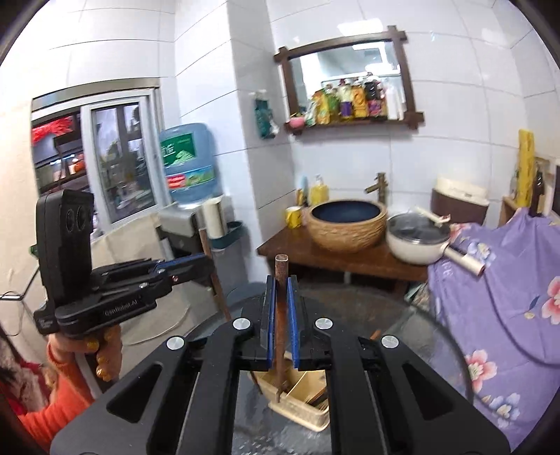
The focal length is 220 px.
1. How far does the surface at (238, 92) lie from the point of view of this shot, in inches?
That's 33.6 in.
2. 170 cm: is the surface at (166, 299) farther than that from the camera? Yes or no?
No
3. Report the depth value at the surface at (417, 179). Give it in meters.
Somewhere near 0.936 m.
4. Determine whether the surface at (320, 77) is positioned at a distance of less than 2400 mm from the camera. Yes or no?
Yes
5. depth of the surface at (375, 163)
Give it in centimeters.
Somewhere near 103.5 cm.
